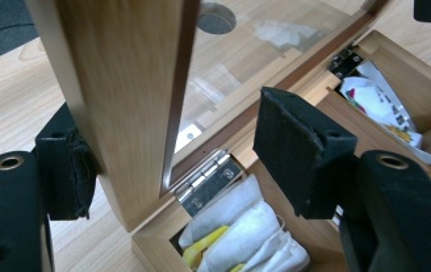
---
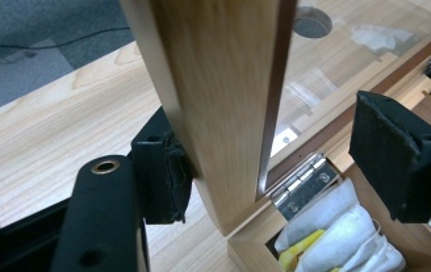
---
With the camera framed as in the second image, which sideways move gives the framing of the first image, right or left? right
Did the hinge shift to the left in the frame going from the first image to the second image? no
